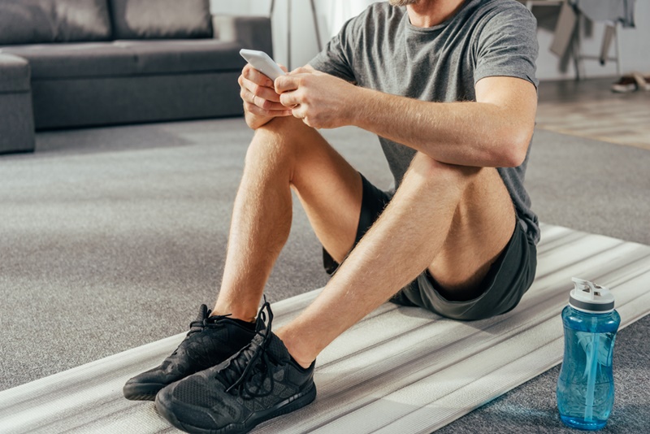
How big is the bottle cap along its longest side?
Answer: 0.07 metres.
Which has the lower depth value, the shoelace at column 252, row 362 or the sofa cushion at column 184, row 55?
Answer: The shoelace.
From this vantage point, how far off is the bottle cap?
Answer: 1.62 metres.
